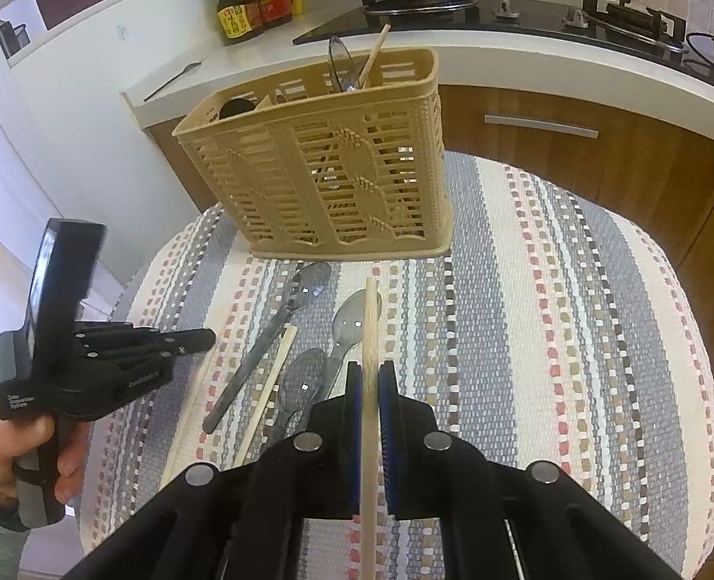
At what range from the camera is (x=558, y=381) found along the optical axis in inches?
7.49

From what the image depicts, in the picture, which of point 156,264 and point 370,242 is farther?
point 156,264

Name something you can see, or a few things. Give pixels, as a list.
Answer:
- thin wooden chopstick (371, 330)

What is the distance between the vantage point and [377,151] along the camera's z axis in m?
0.197

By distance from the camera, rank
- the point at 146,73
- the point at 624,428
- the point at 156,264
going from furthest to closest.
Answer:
the point at 146,73 → the point at 156,264 → the point at 624,428

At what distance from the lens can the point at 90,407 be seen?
136 mm

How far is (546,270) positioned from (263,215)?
228 mm

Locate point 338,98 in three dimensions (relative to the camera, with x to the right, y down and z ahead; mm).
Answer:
(-11, -104, 168)

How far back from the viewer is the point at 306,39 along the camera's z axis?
41.7 centimetres

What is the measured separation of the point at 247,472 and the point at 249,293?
243mm

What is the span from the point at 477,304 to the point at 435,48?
11.17 inches

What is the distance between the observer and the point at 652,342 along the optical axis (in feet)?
0.587

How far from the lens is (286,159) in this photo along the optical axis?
213 mm

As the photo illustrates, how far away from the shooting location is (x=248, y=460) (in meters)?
0.213

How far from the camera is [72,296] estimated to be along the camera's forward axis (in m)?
0.137

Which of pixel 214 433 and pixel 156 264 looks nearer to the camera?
pixel 214 433

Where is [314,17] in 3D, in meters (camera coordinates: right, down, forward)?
(-0.107, -0.636, 0.621)

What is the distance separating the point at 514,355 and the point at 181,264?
0.342m
